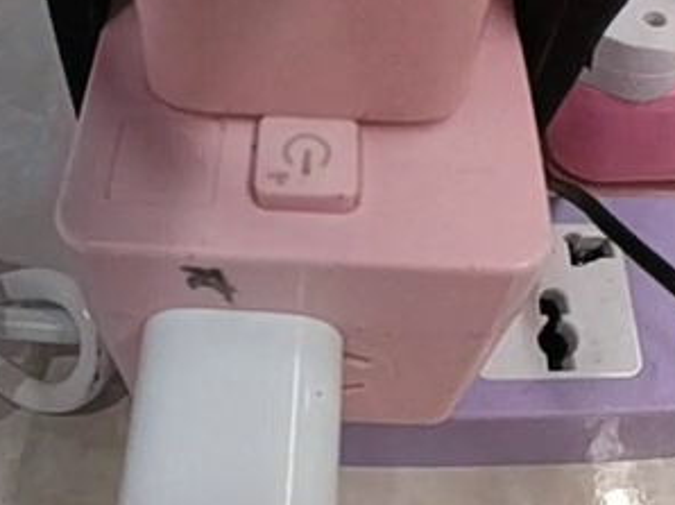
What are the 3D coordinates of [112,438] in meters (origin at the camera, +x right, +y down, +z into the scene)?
(-0.048, 0.041, 0.167)

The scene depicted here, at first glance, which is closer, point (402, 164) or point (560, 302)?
point (402, 164)

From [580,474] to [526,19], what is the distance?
106 millimetres

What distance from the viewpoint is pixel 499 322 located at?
0.097 m

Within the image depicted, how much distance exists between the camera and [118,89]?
9.4cm

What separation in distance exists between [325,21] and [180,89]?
0.065ft

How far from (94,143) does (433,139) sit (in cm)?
4.0

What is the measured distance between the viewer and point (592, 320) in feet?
0.504

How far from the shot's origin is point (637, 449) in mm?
164

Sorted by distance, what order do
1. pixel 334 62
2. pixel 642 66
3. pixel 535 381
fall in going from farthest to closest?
pixel 642 66, pixel 535 381, pixel 334 62

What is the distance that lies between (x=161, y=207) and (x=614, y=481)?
0.413 ft

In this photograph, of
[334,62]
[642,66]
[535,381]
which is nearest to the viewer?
[334,62]

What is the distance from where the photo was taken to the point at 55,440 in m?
0.165

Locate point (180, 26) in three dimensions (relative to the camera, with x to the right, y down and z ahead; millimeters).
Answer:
(-16, -24, 81)

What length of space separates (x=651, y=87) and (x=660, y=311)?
53 millimetres

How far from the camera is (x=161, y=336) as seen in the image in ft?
0.314

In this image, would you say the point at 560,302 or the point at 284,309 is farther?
the point at 560,302

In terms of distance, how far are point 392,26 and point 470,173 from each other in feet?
0.066

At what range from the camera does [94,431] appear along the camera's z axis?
0.548 ft

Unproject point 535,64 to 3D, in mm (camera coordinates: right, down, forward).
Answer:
(28, -26, 108)

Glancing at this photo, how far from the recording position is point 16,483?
15.9 cm

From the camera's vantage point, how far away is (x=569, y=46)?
102 mm

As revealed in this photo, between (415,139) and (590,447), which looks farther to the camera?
(590,447)
